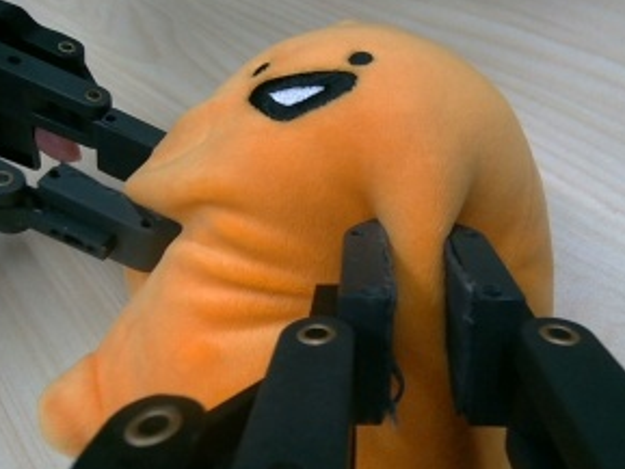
farthest of pixel <310, 223> and pixel <5, 297>: Pixel <5, 297>
pixel <228, 411> to the plush toy at <344, 165> dist: 0.053 m
dist pixel <120, 52> to pixel <310, 223>: 0.264 m
pixel <18, 381>/the plush toy at <344, 165> closer to camera: The plush toy at <344, 165>
pixel <619, 351> camera distance: 0.147 m
distance between pixel <619, 351> and pixel <5, 297>: 0.263 m
pixel <500, 89> depth from viewpoint: 0.209 m
